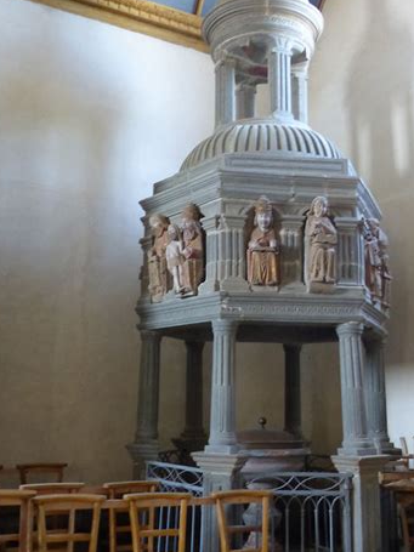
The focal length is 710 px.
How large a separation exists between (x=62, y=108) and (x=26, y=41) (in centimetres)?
76

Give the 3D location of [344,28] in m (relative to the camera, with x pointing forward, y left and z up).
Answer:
(8.35, -1.60, 2.90)

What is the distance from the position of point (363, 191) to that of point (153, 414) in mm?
2461

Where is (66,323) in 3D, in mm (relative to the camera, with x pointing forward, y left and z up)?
(6843, 1358, -456)

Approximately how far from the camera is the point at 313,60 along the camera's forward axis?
8.83m

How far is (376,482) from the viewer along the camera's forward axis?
507 cm

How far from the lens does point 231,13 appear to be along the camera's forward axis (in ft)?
20.4

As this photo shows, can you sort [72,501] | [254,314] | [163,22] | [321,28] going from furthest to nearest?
[163,22], [321,28], [254,314], [72,501]

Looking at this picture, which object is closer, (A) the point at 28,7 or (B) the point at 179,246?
(B) the point at 179,246

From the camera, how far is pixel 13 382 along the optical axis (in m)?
6.50

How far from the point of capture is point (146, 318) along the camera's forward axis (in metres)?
5.87

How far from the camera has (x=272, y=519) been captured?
538 centimetres

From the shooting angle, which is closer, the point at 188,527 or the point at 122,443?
the point at 188,527

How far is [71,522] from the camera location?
3912 millimetres

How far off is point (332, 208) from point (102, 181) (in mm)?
2791

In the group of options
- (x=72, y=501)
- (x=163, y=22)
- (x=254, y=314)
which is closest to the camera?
(x=72, y=501)

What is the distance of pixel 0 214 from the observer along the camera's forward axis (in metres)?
6.69

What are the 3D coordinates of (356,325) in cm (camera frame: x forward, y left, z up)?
(524, -108, -36)

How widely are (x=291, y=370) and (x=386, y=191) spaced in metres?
2.12

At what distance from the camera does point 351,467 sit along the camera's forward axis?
16.1 feet

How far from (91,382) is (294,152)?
297 cm

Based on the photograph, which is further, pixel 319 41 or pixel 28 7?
pixel 319 41

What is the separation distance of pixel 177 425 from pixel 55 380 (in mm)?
1406
